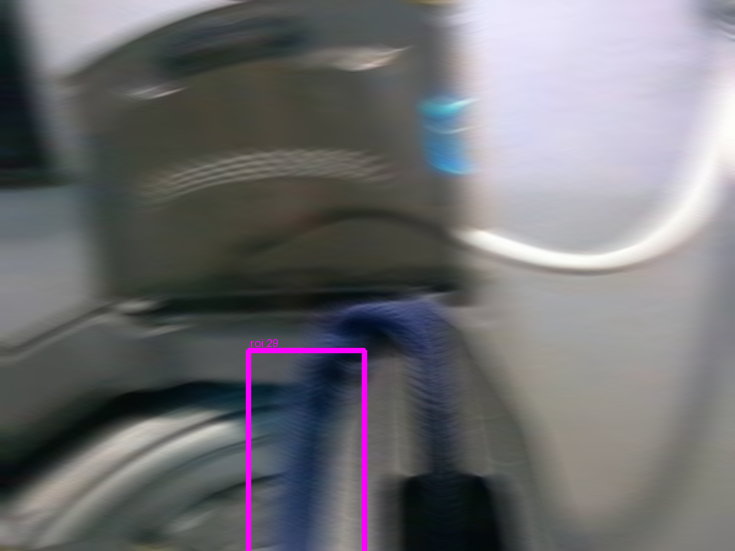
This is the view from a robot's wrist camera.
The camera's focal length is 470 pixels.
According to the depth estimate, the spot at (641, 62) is 0.50 m from the camera.
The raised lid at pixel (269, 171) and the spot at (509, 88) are 0.29 m apart.
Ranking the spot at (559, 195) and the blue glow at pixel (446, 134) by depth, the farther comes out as the spot at (559, 195).
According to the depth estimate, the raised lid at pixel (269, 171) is 0.47 m from the camera.
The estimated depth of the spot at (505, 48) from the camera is 0.52 m.
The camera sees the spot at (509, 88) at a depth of 0.53 m.
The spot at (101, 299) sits 0.53 m from the camera.
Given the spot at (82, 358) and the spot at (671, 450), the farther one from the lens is the spot at (671, 450).
